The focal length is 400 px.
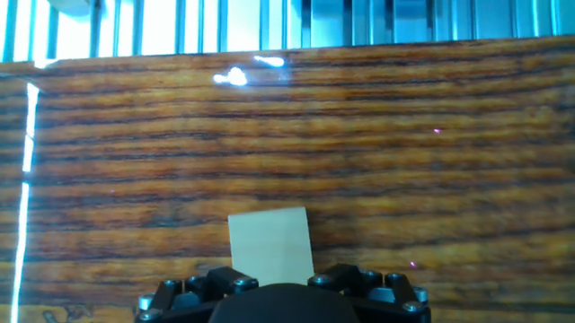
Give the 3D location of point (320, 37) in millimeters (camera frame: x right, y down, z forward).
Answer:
(29, -115, 387)

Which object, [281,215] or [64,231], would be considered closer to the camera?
[281,215]

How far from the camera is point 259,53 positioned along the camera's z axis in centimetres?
38.2

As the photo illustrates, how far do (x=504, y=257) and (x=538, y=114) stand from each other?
136 mm

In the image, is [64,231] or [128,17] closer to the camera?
[64,231]

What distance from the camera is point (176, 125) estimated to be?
37.4 centimetres

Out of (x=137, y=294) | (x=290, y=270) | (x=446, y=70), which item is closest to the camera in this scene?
(x=290, y=270)

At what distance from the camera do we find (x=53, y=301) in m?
0.356

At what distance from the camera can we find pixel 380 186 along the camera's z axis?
0.369 m

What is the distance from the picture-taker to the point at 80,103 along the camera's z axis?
0.375m

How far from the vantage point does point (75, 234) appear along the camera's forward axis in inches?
14.27

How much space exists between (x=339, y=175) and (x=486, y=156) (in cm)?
13.6

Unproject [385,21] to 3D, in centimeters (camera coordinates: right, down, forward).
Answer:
(9.1, -13.1, 38.9)

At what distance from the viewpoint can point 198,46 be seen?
38.4cm

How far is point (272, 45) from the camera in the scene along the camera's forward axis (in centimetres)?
38.5

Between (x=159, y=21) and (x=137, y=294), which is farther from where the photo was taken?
(x=159, y=21)

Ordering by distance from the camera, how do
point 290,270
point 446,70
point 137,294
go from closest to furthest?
point 290,270
point 137,294
point 446,70

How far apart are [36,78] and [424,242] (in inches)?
15.17

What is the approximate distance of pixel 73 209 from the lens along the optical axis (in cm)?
36.5

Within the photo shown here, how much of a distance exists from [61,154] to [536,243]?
1.426 ft

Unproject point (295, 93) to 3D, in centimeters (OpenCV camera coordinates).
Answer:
(0.5, -6.0, 37.8)

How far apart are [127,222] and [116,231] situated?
1.3 centimetres

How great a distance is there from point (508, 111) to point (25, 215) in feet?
1.470
